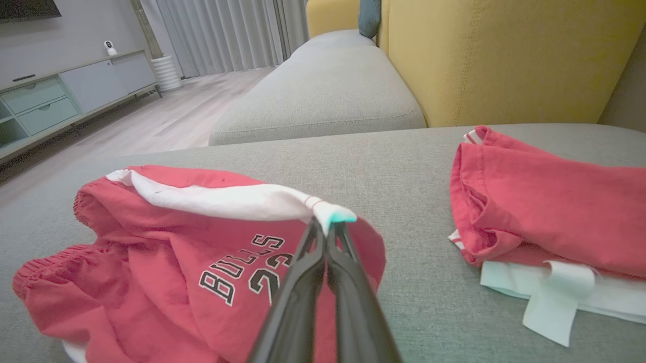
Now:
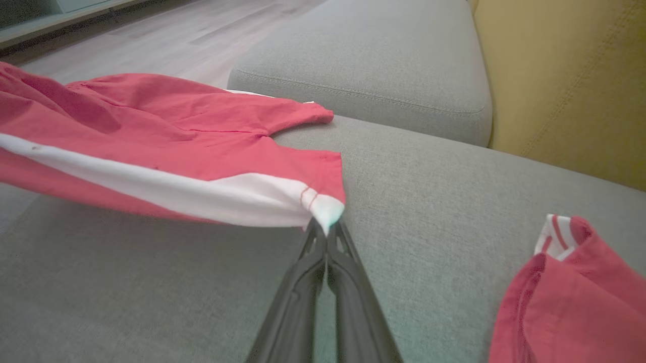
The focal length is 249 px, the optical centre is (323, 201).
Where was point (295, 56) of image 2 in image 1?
[261, 111]
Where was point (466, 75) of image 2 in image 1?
[394, 92]
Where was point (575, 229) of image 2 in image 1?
[479, 132]
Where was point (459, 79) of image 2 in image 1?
[389, 96]
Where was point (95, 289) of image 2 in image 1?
hidden
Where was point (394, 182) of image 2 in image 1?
[363, 155]
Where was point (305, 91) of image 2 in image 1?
[275, 133]
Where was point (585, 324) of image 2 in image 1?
[497, 168]
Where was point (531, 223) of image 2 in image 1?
hidden
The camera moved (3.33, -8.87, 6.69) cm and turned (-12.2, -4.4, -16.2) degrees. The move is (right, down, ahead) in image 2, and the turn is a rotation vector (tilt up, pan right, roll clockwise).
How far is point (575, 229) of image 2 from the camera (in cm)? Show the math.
Same point in image 1: (479, 132)
Lens distortion: too large to triangulate
Estimated depth: about 15.8 cm
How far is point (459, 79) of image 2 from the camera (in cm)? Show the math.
Same point in image 1: (389, 96)
Lens distortion: small
Without the rotation = (389, 96) rotated by (12.2, 4.4, 16.2) degrees = (458, 53)
Shift in y = 53 - 79 = -26 px
Pixels from centre = 53 - 201 = -148 px
Depth = (focal length * move down - pixels from centre * move ahead) / shift = (249 * (-8.87) - (-148) * 6.69) / (-26) = (-2208.63 - (-990.12)) / (-26) = -1218.51 / (-26) = 46.9 cm
